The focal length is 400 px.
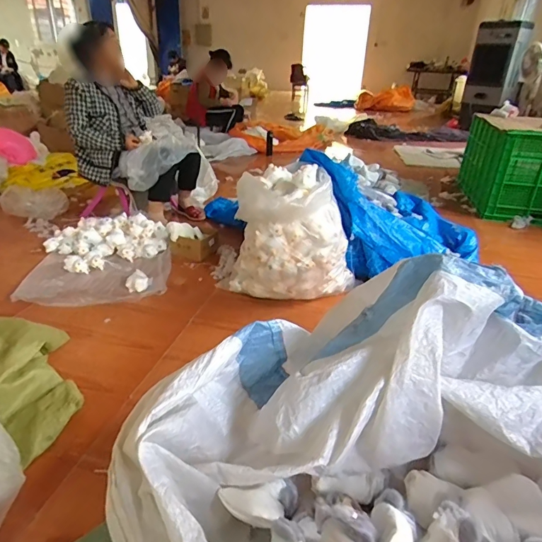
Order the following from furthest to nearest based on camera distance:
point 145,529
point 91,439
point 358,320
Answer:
1. point 91,439
2. point 358,320
3. point 145,529

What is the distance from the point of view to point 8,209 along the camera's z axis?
6.858 feet

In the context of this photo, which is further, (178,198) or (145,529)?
(178,198)

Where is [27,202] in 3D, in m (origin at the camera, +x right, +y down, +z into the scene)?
(-1.253, -0.356, 2.068)

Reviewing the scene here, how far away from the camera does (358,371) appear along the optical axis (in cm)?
78.8

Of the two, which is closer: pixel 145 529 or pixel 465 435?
pixel 145 529

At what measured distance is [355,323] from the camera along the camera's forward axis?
2.836 ft

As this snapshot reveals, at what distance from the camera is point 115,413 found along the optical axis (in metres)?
1.04

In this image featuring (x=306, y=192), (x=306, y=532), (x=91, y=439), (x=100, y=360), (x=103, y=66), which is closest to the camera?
(x=306, y=532)

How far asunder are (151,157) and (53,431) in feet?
4.08

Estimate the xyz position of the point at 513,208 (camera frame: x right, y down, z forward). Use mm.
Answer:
(1419, -367, 2349)

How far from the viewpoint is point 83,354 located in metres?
1.21

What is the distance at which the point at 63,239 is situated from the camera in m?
1.80

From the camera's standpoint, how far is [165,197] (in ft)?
7.14

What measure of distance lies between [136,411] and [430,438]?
22.47 inches

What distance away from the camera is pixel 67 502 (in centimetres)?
83.1

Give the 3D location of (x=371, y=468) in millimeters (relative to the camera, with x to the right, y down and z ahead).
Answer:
(198, 390, 791)

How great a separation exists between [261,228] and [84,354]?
0.69m

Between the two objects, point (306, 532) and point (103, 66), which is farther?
point (103, 66)

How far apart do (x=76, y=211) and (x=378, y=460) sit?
214.2cm

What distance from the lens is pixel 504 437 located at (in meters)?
0.74

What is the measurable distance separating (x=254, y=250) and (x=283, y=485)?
83.8 centimetres

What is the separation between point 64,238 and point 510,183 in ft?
7.88
